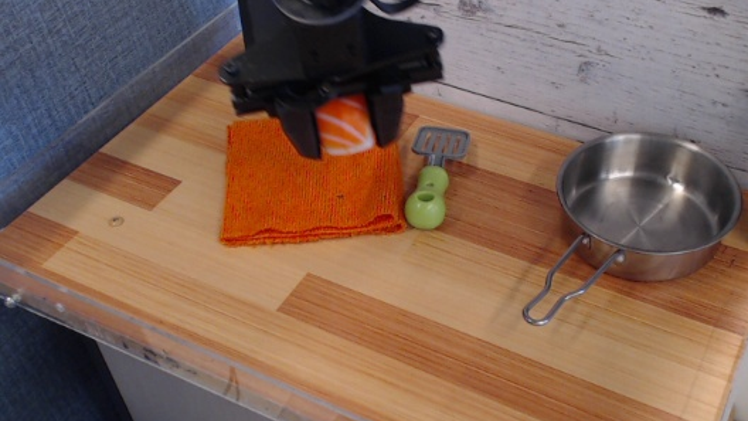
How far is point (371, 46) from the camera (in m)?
0.390
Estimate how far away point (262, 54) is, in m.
0.388
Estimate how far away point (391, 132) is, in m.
0.433
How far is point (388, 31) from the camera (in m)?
0.394
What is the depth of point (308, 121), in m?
0.408
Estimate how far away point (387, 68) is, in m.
0.400
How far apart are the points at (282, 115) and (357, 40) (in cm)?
5.6
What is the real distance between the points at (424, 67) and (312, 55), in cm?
5.9
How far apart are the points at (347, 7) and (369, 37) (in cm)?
5.1
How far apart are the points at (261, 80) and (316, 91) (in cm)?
3.0
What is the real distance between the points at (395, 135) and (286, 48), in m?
0.073
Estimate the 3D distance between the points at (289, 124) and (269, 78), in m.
0.029
